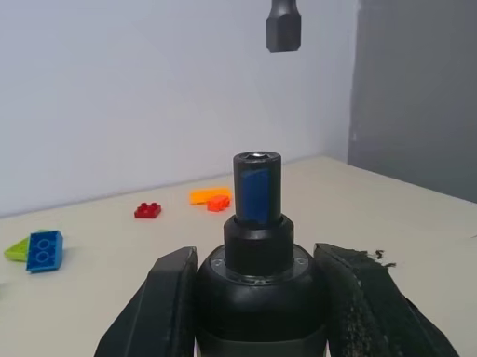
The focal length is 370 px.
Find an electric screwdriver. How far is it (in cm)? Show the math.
Pixel: (258, 307)
Edges: (197, 298), (325, 298)
Span in the image = 325 - 197 = 128 px
Real span ~ 2.9 cm
Depth = focal length * real span / span in the image = 370 * 2.9 / 128 = 8.4 cm
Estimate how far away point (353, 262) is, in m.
0.08
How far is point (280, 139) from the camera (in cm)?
72.6
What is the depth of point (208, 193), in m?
0.57
